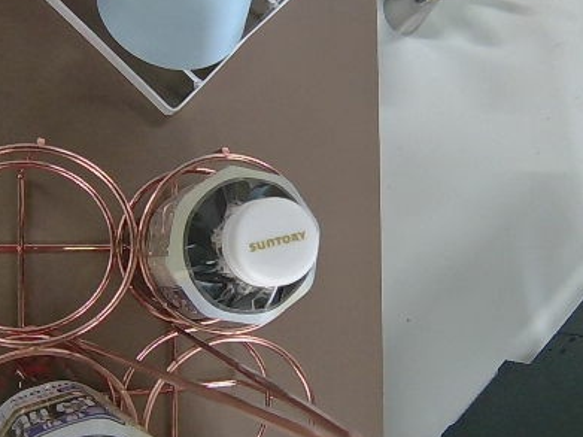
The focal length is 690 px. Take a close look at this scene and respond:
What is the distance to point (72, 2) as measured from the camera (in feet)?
1.363

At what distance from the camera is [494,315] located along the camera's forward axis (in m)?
0.656

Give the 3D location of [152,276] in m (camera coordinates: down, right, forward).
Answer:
(0.027, -0.064, 0.319)

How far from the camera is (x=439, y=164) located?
25.33 inches

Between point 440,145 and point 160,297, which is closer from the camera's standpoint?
point 160,297

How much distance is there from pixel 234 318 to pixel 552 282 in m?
0.507

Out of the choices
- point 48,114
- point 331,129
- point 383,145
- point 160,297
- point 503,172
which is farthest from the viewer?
point 503,172

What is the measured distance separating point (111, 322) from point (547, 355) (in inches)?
15.95

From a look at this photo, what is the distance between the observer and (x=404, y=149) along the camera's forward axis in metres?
0.630

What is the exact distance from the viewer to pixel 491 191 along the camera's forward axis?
0.665 m

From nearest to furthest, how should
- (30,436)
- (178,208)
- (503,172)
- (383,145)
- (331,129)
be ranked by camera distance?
(30,436) < (178,208) < (331,129) < (383,145) < (503,172)

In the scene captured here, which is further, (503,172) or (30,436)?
(503,172)

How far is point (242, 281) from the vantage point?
0.799ft

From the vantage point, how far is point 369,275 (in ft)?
1.607

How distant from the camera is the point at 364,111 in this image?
49.7 centimetres

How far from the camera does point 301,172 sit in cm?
47.4

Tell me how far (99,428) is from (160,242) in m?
0.077

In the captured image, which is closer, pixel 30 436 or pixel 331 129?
pixel 30 436

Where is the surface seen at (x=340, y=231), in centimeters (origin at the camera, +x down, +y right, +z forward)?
(0.9, 3.4, 48.3)

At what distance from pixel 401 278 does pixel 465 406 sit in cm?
13.6

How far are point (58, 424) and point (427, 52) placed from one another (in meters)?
0.505

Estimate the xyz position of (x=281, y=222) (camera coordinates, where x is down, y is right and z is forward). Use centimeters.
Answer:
(0.2, -0.3, 23.3)

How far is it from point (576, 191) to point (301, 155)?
0.370 m
